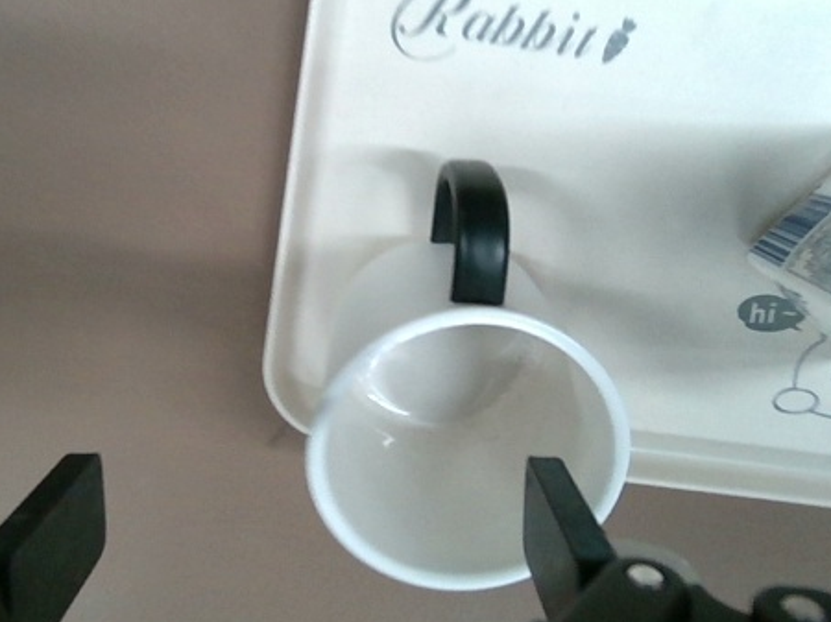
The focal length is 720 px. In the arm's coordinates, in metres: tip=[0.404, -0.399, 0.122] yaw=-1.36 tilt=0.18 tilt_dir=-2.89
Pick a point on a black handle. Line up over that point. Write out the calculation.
Black handle: pixel (469, 191)
Where the gripper would land: (321, 404)
Offset right in the picture ≈ 0.045 m
Offset up in the picture ≈ 0.057 m
Picture right, in the arm's axes = (cos(yaw), sin(yaw)) = (cos(-1.36), sin(-1.36)) = (0.209, -0.978)
Picture up, in the arm's axes = (-sin(yaw), cos(yaw)) = (0.978, 0.209)
Move = offset right × picture right + offset up × picture up = 0.045 × (0.209, -0.978) + 0.057 × (0.978, 0.209) = (0.065, -0.032) m
New position = tip + move = (0.404, -0.399) + (0.065, -0.032) = (0.469, -0.431) m
Distance to move = √(0.065² + (-0.032)²) = 0.072 m
Already lined up (within 0.02 m)? 0.072 ≥ 0.02, so no
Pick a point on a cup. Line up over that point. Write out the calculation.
Cup: pixel (457, 382)
Where the gripper would land: (321, 404)
Offset right in the picture ≈ 0.051 m
Offset up in the picture ≈ -0.038 m (measured in the arm's xy plane; from this camera angle, the point appears above the landing spot)
Picture right, in the arm's axes = (cos(yaw), sin(yaw)) = (cos(-1.36), sin(-1.36)) = (0.209, -0.978)
Picture up, in the arm's axes = (-sin(yaw), cos(yaw)) = (0.978, 0.209)
Move = offset right × picture right + offset up × picture up = 0.051 × (0.209, -0.978) + (-0.038) × (0.978, 0.209) = (-0.027, -0.058) m
New position = tip + move = (0.404, -0.399) + (-0.027, -0.058) = (0.377, -0.457) m
Distance to move = √((-0.027)² + (-0.058)²) = 0.064 m
Already lined up (within 0.02 m)? 0.064 ≥ 0.02, so no
